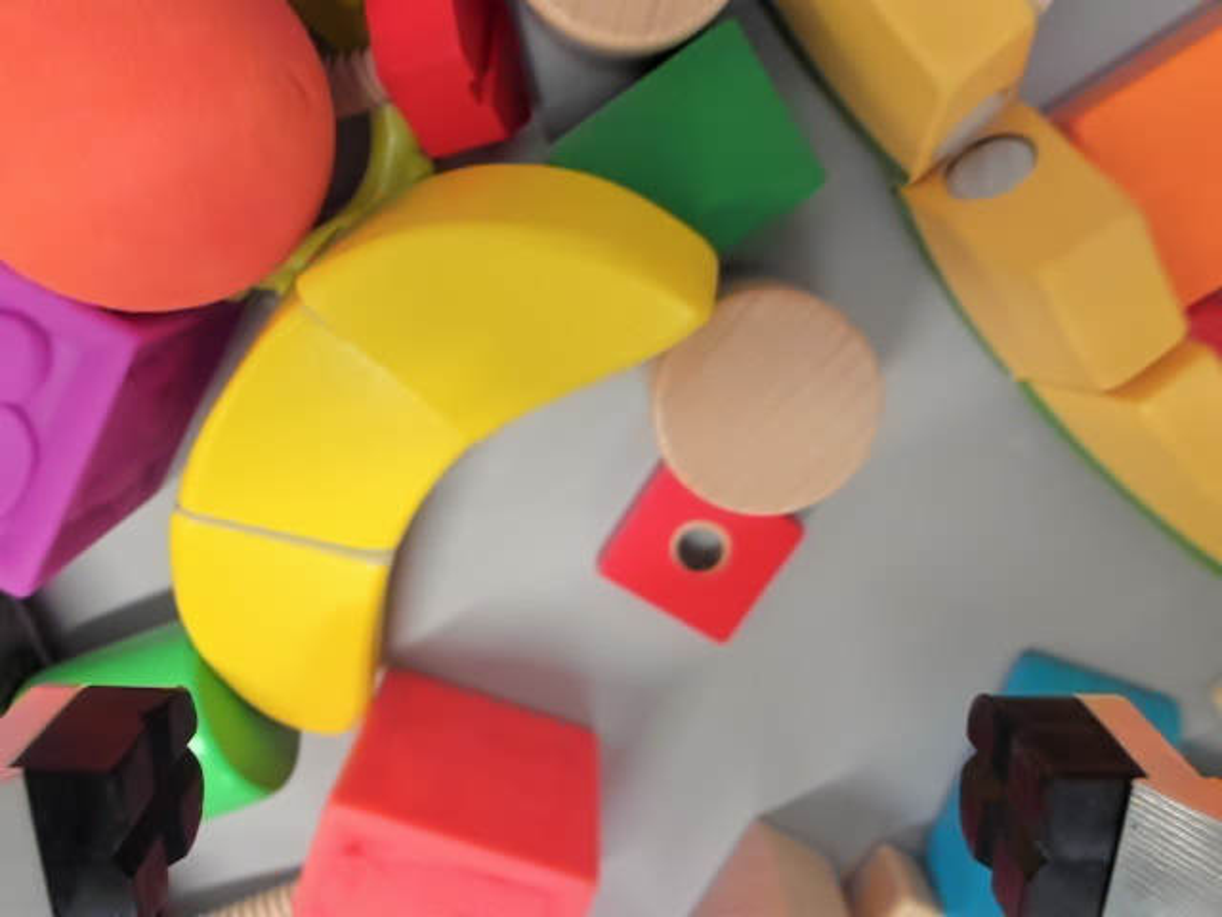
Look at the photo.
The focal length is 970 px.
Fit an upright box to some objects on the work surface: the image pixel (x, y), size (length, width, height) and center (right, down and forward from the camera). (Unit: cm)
- yellow toy banana: [484, 297]; [12.9, 5.6, 5.5]; [-4.1, -0.4, 18.9] cm

